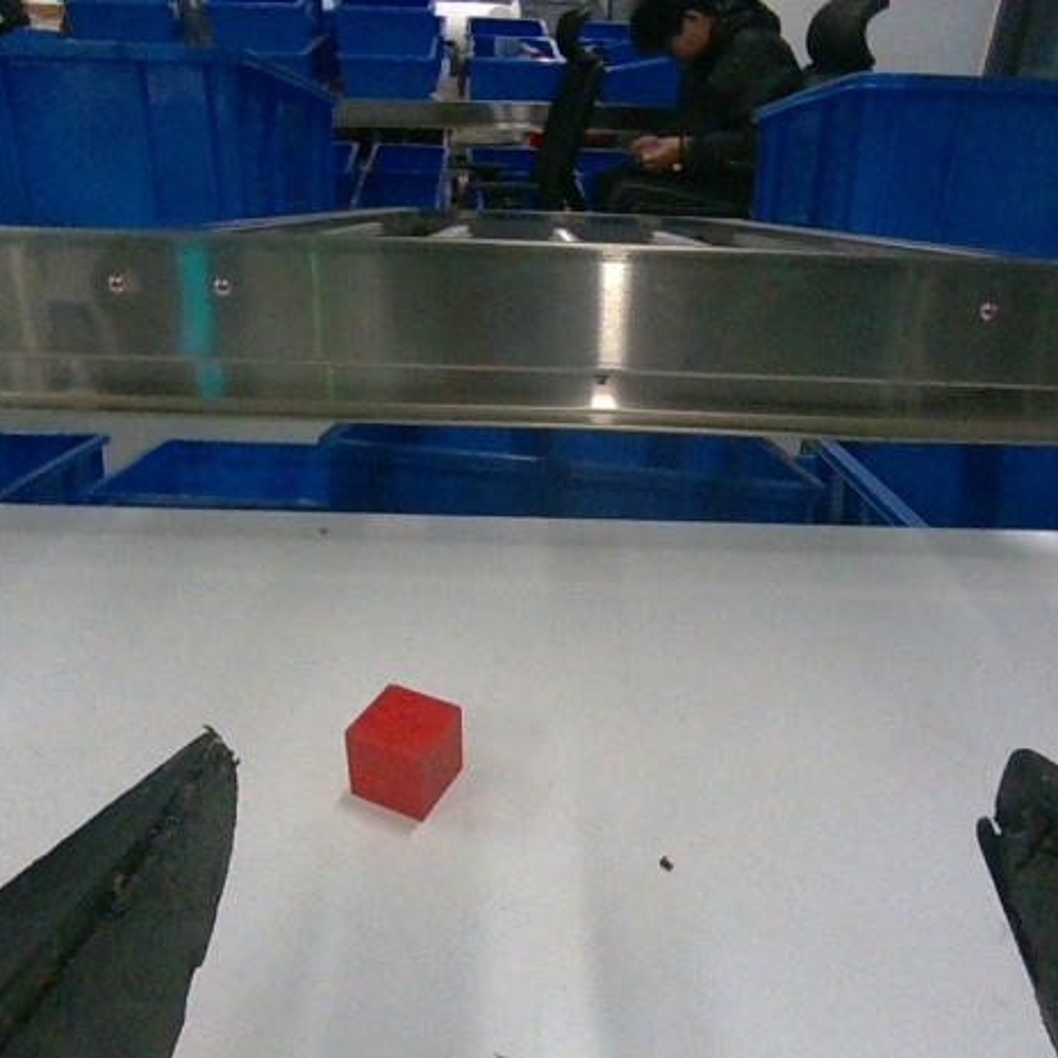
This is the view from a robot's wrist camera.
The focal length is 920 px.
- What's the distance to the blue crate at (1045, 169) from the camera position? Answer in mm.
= 899
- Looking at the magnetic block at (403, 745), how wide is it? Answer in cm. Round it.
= 5
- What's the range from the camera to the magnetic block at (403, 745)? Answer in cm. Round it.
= 36
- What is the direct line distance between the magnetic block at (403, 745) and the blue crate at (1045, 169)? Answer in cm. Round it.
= 91
